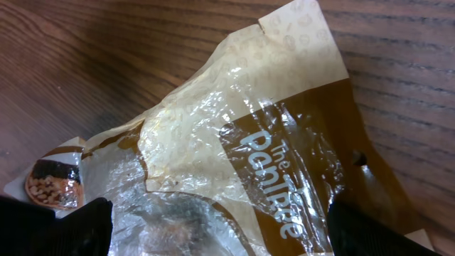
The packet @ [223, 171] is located 3 centimetres from the end effector's fingertips.
